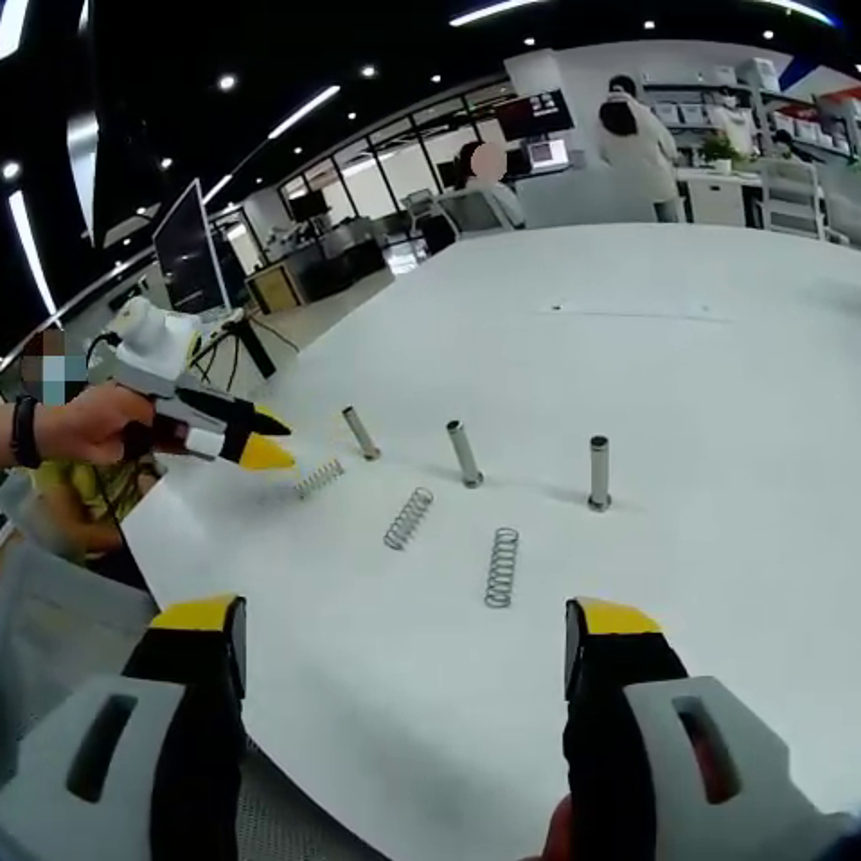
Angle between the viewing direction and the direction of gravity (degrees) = 55
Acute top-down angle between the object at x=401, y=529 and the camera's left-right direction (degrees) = 61
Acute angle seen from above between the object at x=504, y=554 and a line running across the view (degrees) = 75
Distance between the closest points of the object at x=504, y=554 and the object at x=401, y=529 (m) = 0.064
